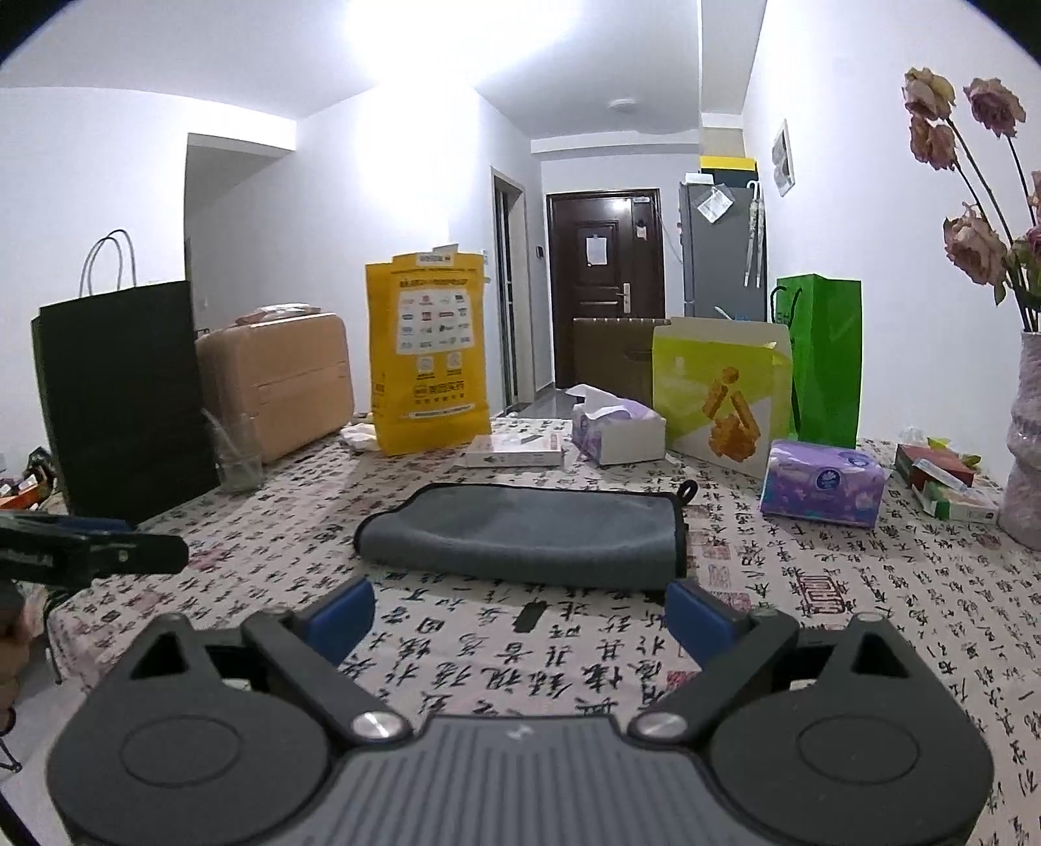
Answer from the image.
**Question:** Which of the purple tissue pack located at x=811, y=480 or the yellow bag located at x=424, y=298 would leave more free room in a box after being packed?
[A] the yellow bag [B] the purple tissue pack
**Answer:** [B] the purple tissue pack

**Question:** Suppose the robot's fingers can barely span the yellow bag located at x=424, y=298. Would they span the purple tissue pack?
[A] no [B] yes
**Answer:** [B] yes

